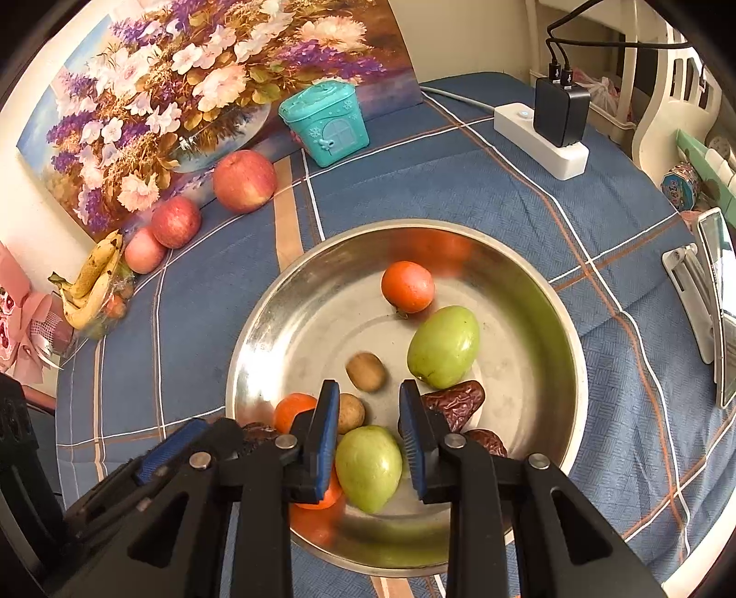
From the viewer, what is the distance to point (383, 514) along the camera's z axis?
0.150 metres

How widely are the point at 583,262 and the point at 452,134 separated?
0.206 m

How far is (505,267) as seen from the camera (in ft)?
0.546

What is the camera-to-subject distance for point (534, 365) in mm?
156

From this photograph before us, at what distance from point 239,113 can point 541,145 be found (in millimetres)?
359

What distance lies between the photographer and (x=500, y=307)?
0.581 feet

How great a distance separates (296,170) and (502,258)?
27.5 centimetres

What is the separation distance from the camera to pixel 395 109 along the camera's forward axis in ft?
1.037

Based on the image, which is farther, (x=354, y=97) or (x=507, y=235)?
(x=354, y=97)

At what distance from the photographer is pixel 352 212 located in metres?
0.244

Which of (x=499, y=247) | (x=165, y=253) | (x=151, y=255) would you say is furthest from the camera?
(x=165, y=253)

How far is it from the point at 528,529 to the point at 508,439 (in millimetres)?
116

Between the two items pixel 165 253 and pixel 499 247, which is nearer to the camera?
pixel 499 247

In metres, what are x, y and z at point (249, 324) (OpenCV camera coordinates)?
(-0.089, 0.006, 0.200)

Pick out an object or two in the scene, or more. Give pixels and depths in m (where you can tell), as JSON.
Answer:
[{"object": "black charger", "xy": [561, 111], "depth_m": 0.152}, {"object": "flower painting", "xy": [184, 92]}]

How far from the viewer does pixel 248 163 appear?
26.0 centimetres

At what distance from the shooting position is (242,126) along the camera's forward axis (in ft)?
0.939

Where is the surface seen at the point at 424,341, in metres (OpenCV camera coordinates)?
(0.033, 0.015, 0.158)
